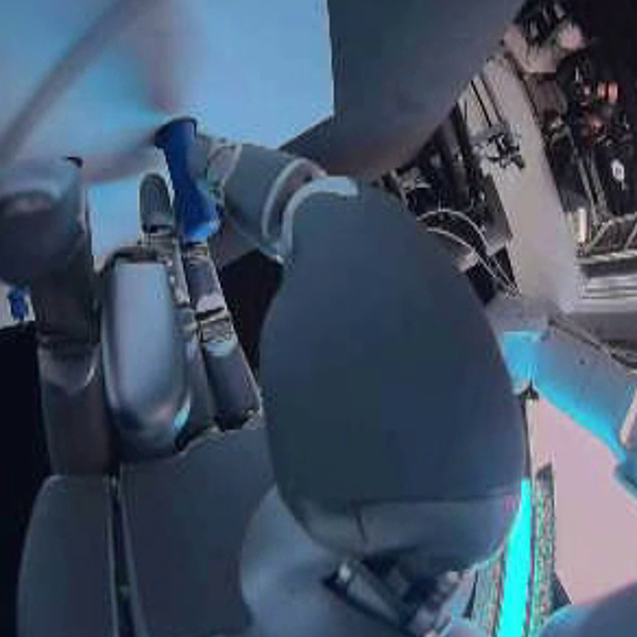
Operator: How far away does the spot at [232, 83] sit from the point where this was shot? In inches, please. Answer in JSON.
Robot: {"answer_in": 4.4}
Operator: What is the depth separation between the spot at [203, 1] and the slim blue peg seen at [182, 179], the farther of the two? In inches, please. Answer in JSON.
Robot: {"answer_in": 1.6}
Operator: need distance the slim blue peg seen at [182, 179] to the spot at [232, 83]
In inches, please. Answer in JSON.
Robot: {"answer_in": 1.8}
Operator: The spot at [203, 1] and the spot at [308, 53]: distance? In inches, please. Answer in JSON.
Robot: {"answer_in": 2.7}
Operator: distance from camera to the spot at [251, 81]? In inches, please. Answer in JSON.
Robot: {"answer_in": 4.6}
